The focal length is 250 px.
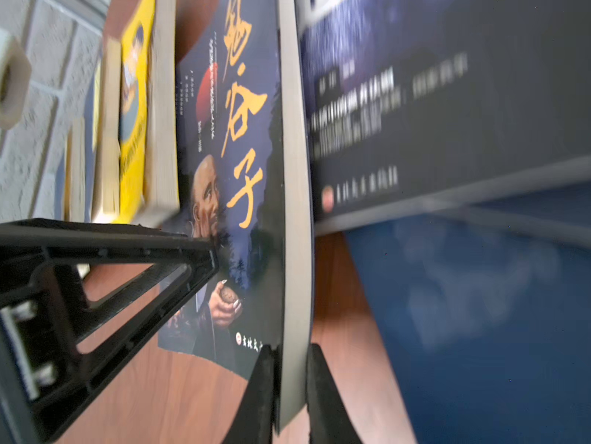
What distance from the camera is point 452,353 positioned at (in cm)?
9.1

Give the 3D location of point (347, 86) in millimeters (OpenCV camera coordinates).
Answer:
(21, -50, 99)

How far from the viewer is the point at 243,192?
0.140 metres

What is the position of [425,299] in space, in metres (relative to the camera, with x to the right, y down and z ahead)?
(0.051, 0.028, 0.098)

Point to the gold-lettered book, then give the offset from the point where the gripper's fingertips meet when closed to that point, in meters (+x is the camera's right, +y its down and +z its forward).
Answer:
(241,172), offset (-0.032, -0.076, 0.046)

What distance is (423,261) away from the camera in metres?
0.098

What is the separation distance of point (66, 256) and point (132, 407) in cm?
16.7

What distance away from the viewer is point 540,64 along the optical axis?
67 mm

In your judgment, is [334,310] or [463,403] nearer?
[463,403]

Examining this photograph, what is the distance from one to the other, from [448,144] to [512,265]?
0.140 ft

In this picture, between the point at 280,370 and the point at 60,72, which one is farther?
the point at 60,72

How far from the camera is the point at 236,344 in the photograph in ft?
0.470

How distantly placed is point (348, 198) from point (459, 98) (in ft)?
0.149

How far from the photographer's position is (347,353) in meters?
0.114

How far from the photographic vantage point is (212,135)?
16.6 centimetres

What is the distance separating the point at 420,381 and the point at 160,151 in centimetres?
20.2

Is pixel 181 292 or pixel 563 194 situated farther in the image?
pixel 181 292

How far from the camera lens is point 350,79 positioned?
0.324ft
